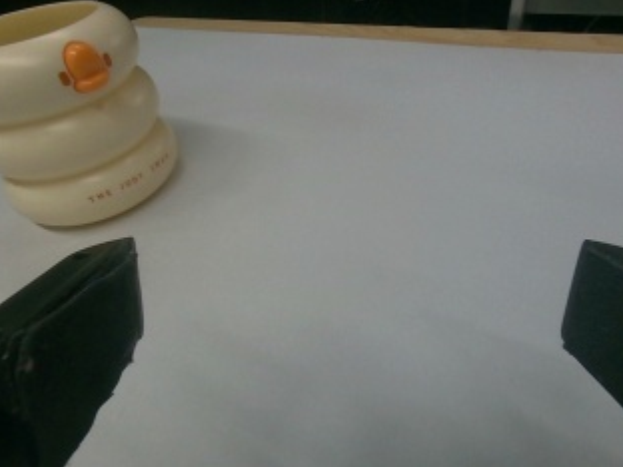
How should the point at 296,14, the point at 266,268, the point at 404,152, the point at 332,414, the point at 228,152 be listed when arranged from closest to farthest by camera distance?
the point at 332,414 → the point at 266,268 → the point at 404,152 → the point at 228,152 → the point at 296,14

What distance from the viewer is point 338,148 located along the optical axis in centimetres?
27.4

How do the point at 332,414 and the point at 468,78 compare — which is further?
the point at 468,78

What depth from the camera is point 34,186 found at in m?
0.227

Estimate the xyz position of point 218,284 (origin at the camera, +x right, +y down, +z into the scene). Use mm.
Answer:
(-43, 24, 201)

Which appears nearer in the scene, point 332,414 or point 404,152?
point 332,414

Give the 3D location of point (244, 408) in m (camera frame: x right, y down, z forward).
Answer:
(-0.024, 0.062, 0.155)

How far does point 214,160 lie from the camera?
0.929 feet

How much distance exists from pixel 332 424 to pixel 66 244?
179 millimetres

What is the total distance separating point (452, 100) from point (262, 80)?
162 millimetres

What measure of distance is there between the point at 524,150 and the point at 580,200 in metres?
0.049

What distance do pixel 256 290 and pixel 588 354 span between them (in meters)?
0.139

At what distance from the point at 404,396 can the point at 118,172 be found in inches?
7.18

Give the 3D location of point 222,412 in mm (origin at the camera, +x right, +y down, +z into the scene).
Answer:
(-32, 64, 155)

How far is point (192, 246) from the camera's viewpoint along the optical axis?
0.731ft

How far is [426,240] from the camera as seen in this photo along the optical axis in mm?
204

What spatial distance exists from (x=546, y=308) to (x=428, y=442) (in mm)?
72

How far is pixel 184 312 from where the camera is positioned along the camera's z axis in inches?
7.53

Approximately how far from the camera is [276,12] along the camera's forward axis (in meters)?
1.464

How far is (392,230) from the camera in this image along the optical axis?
21.2 cm

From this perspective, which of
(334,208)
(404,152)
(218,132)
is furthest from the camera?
(218,132)

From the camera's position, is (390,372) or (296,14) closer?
(390,372)

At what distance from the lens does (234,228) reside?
229 mm
